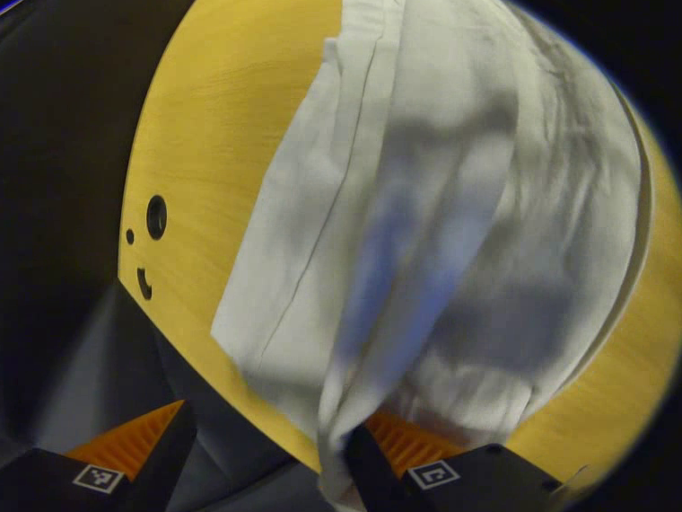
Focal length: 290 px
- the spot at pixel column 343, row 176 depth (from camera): 0.160 meters
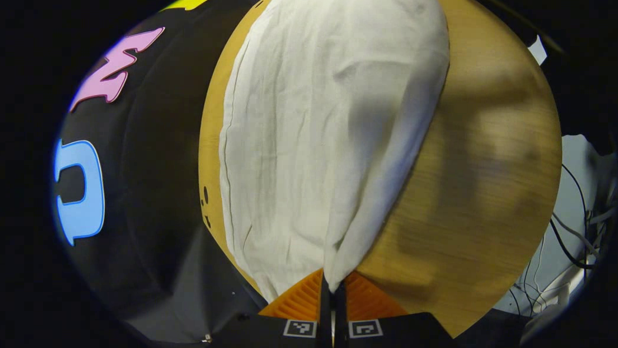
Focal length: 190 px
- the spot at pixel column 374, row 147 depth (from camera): 0.098 meters
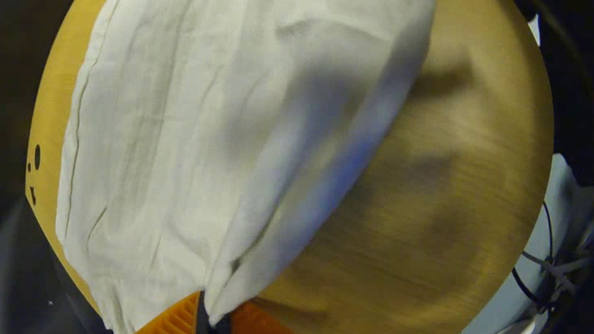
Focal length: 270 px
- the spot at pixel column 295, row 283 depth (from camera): 0.118 meters
